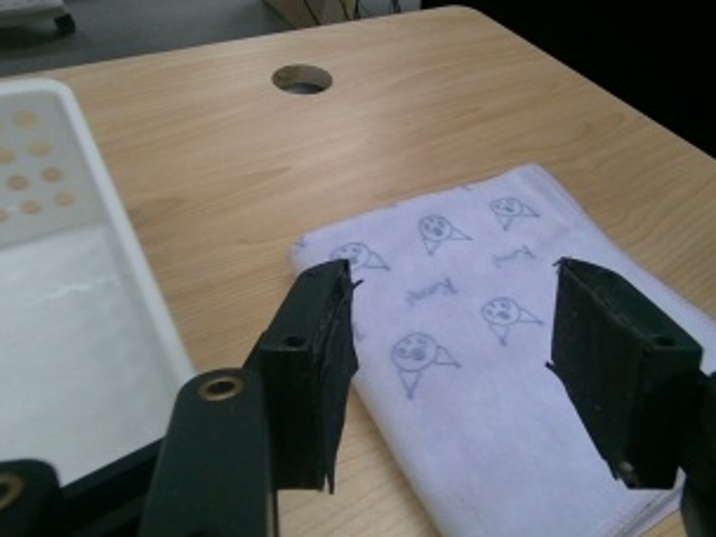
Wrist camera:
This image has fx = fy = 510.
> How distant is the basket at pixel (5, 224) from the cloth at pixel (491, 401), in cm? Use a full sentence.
The distance from the cloth at pixel (491, 401) to the basket at pixel (5, 224) is 25.5 centimeters.
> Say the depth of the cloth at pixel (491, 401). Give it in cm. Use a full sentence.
The depth of the cloth at pixel (491, 401) is 21.1 centimeters.
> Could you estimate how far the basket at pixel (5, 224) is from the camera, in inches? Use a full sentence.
The depth of the basket at pixel (5, 224) is 10.7 inches.
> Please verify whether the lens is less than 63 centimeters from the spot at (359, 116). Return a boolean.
true
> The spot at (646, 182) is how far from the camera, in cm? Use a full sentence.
The distance from the camera to the spot at (646, 182) is 36.2 centimeters.
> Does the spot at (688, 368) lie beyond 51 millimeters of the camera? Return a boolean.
true
